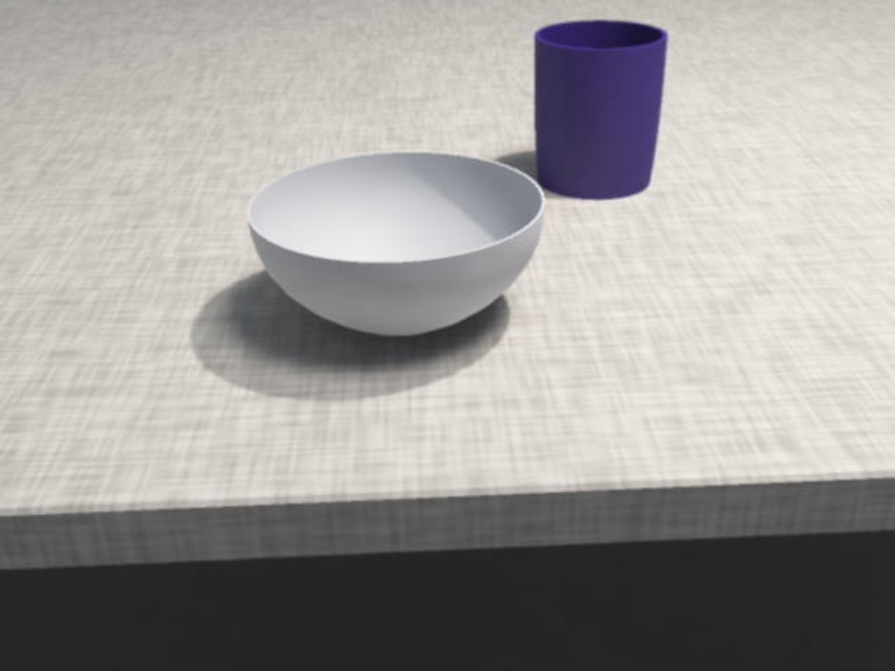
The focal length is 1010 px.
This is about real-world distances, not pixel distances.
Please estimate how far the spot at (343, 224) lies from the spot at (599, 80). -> 180 millimeters.
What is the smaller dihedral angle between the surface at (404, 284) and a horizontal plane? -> 80 deg.
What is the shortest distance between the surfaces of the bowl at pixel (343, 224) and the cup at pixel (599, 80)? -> 105 millimeters.
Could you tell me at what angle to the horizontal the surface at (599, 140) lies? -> 87 deg.
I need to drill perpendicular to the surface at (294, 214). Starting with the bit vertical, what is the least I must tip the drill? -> 70 deg.
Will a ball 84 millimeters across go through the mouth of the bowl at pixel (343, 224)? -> Yes.
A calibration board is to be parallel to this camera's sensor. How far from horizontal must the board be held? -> 61 deg.
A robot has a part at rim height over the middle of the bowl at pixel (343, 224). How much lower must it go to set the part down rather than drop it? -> 54 millimeters.
